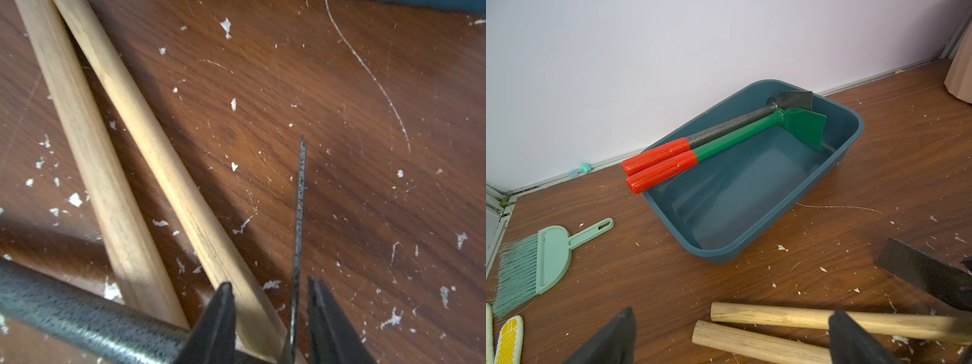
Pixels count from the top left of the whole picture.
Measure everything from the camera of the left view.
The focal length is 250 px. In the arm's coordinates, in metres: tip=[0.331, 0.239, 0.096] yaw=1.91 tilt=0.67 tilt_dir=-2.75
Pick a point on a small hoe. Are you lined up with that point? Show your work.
Small hoe: at (50, 300)
Going straight down, the gripper lands at: (269, 261)
Error right in the image ≈ -0.109 m
Error up in the image ≈ -0.011 m
Image right, in the arm's axes = (cos(yaw), sin(yaw)) = (cos(1.91), sin(1.91)) = (-0.333, 0.943)
Image up, in the arm's axes = (-sin(yaw), cos(yaw)) = (-0.943, -0.333)
Move = error right × image right + error up × image up = -0.109 × (-0.333, 0.943) + (-0.011) × (-0.943, -0.333) = (0.047, -0.099) m
New position = tip + move = (0.331, 0.239) + (0.047, -0.099) = (0.378, 0.140) m
Distance to move = √(0.047² + (-0.099)²) = 0.110 m
Lined up (within 0.02 m)? 0.110 ≥ 0.02, so no
